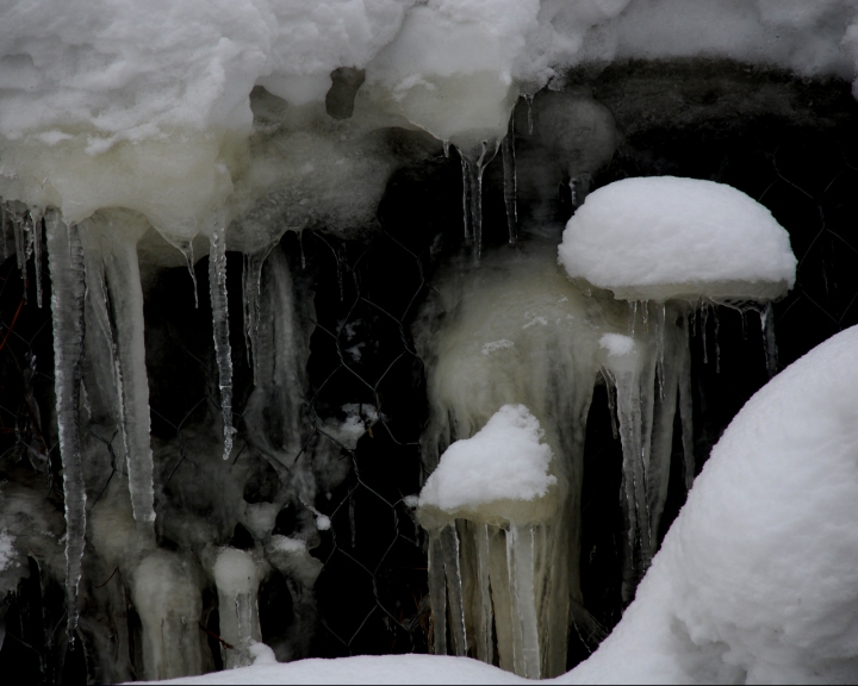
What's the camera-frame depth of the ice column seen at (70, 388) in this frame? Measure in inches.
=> about 56.0 inches
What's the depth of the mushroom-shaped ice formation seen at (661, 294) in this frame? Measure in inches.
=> about 58.4 inches
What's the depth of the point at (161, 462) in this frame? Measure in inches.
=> about 67.1 inches
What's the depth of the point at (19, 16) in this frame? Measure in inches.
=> about 52.4 inches
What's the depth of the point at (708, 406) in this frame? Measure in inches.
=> about 68.4 inches
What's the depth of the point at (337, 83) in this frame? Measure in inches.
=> about 58.1 inches
